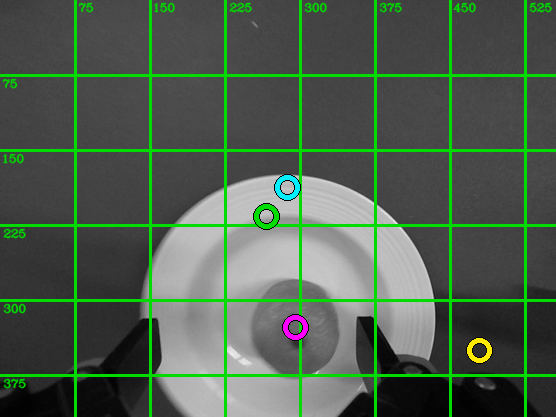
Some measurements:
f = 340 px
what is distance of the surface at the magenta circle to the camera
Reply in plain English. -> Somewhere near 9.0 inches.
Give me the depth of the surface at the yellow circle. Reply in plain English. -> Its depth is about 11.3 inches.
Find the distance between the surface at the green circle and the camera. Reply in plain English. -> I'd estimate 10.2 inches.
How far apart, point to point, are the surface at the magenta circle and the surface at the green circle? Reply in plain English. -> 3.3 inches
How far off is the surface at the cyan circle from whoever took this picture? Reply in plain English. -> 10.0 inches.
